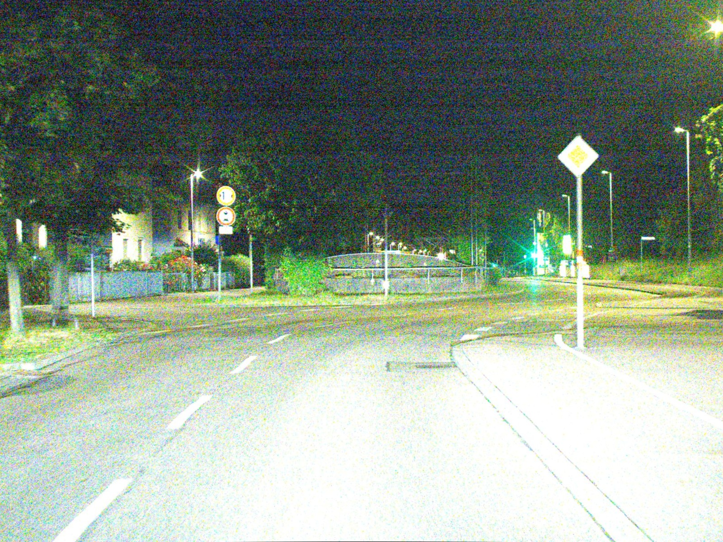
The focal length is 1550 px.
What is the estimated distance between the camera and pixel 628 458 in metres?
10.8

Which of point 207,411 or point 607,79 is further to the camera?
point 607,79

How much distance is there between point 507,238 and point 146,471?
2431 inches

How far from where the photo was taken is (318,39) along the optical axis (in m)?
52.8

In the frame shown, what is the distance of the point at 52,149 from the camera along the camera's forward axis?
23961 millimetres

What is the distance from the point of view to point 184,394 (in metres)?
16.0

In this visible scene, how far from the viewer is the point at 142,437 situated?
12.1m

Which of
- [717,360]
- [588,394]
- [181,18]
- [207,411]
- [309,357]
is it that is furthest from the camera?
[181,18]

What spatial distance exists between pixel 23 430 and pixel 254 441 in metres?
2.51

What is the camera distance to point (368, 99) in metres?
51.8

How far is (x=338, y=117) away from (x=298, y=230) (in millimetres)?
4425

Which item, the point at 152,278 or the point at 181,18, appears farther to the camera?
the point at 152,278

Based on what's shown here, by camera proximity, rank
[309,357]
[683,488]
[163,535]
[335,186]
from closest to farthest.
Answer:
1. [163,535]
2. [683,488]
3. [309,357]
4. [335,186]

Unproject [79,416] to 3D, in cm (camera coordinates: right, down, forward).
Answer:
(-259, 133, 1425)

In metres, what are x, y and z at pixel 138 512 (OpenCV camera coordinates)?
(-1.26, 1.35, 8.75)

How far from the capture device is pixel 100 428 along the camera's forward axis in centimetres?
1305

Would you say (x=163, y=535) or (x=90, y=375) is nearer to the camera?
(x=163, y=535)

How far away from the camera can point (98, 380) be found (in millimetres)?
18838

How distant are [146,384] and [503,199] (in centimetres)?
5532

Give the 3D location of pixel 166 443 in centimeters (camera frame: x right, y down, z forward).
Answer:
(-148, 130, 1177)

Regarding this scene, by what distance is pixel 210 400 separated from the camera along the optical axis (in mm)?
15246

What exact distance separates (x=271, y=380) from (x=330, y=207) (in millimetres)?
33572

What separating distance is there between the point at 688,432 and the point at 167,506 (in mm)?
4838
